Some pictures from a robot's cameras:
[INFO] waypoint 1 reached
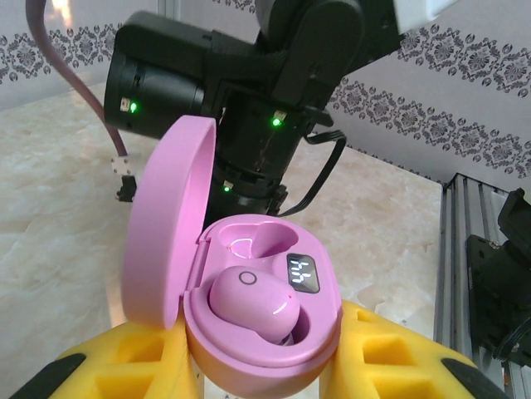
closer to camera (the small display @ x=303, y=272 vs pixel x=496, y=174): The small display @ x=303, y=272
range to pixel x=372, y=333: 70 mm
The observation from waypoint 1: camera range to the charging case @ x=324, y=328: 74 mm
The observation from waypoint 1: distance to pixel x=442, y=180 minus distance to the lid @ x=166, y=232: 627 mm
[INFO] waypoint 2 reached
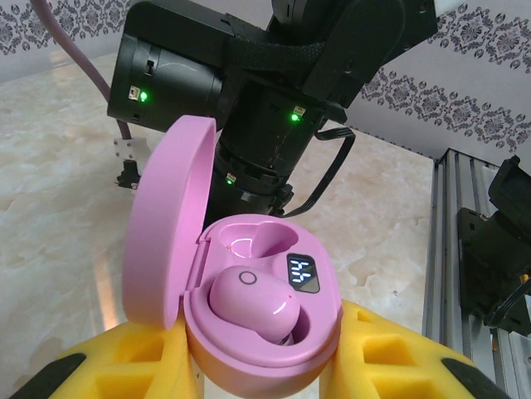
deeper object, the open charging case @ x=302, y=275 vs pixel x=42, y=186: Pixel x=42, y=186
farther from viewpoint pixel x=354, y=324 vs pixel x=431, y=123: Pixel x=431, y=123
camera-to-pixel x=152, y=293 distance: 62 mm
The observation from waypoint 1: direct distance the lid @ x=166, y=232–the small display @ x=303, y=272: 45 mm
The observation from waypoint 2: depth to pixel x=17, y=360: 243 mm
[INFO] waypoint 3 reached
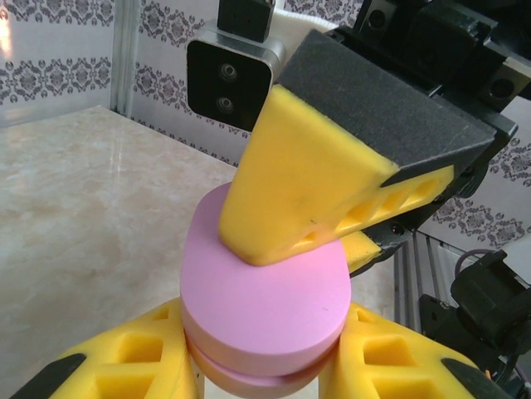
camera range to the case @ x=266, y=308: 69 mm
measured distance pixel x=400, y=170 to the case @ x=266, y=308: 40 mm
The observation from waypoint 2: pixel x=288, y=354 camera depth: 67 mm
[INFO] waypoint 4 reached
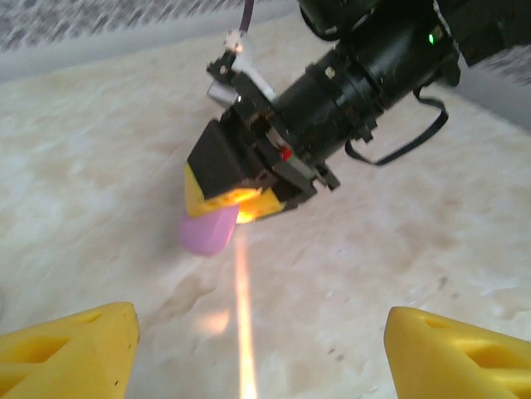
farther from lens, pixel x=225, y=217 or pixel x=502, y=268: Pixel x=502, y=268
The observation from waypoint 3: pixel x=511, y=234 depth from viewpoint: 628 mm
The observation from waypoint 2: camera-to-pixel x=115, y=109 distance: 169 mm
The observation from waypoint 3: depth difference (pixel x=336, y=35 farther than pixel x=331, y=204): 34 mm
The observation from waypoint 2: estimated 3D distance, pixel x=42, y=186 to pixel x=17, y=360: 207 mm
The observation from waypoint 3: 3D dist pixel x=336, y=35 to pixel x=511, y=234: 711 mm
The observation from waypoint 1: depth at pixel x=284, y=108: 198 mm
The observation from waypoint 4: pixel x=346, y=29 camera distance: 204 mm
